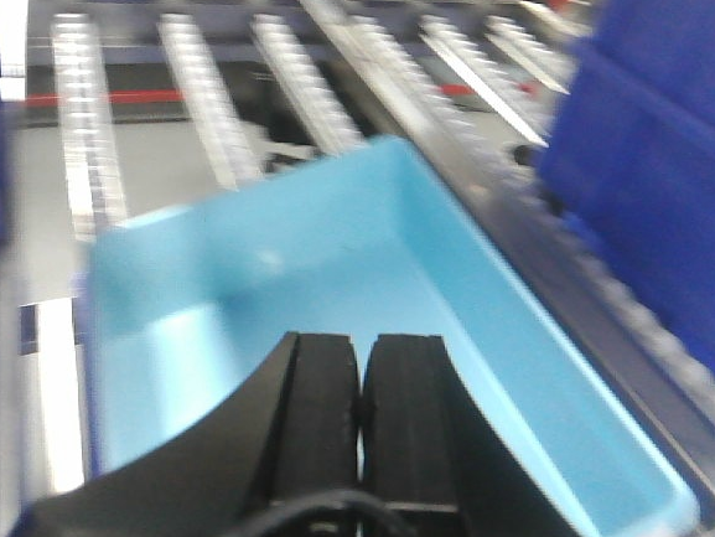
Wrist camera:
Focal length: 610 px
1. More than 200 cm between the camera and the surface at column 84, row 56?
No.
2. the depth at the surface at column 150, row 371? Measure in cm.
Roughly 44.6 cm from the viewpoint.
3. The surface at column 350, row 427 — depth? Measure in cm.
Around 9.1 cm.
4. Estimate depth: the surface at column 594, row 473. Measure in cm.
The camera is 38.8 cm from the surface at column 594, row 473.
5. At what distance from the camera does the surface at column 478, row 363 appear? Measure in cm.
Depth: 47.2 cm.
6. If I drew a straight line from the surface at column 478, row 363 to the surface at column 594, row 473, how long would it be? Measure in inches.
Roughly 4.5 in in a straight line.
